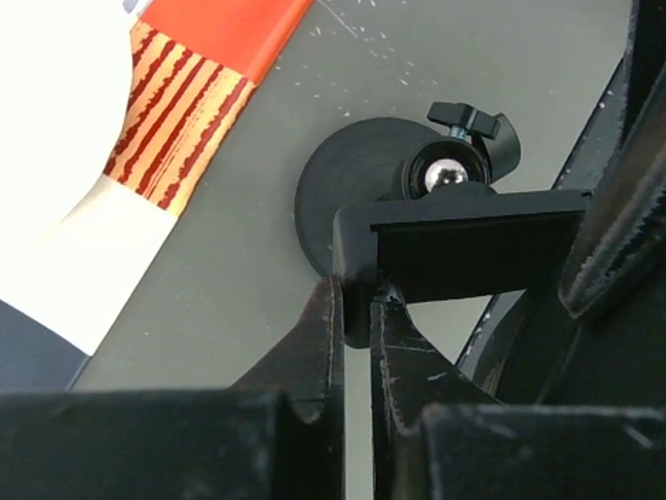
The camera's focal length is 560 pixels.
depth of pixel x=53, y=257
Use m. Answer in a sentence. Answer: The z-distance from the camera to pixel x=53, y=257 is 0.329m.
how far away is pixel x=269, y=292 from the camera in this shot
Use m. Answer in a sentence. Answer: Pixel x=269, y=292 has a depth from the camera of 0.334m.
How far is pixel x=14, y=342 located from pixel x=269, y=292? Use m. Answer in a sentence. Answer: Pixel x=269, y=292 lies at a distance from pixel x=14, y=342 of about 0.147m.
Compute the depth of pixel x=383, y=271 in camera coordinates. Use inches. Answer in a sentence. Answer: From where the picture was taken, pixel x=383, y=271 is about 5.5in away.
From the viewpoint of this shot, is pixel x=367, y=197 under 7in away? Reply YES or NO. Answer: NO
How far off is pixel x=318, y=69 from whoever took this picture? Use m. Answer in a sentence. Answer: Pixel x=318, y=69 sits 0.343m from the camera.
